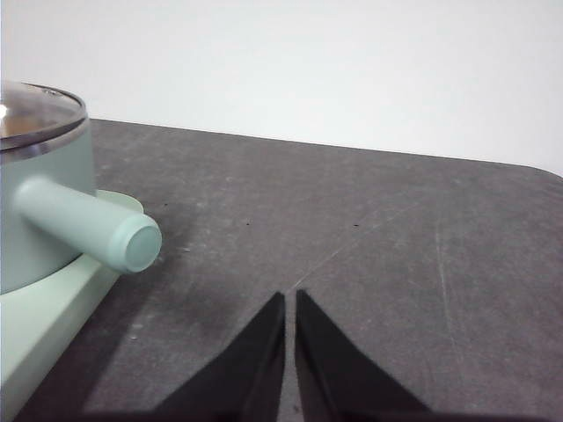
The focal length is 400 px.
Q1. Could you estimate how far point (351, 174) is from the camera (centimeters)?
A1. Approx. 61.5 cm

Q2. Estimate the camera's range to point (227, 219). Measure in centimeters.
A2. Approx. 45.4 cm

Q3. Which sits closer to the camera, point (45, 195) or point (518, 45), in this frame?
A3. Point (45, 195)

Q4. Is point (142, 239) further away from the camera than point (29, 242)?
A4. No

Q5. Point (544, 389) — depth (centimeters)?
A5. Approx. 28.4 cm

Q6. Please determine how far apart point (45, 195) and point (518, 45) are. Measure in centimeters.
A6. Approx. 69.6 cm

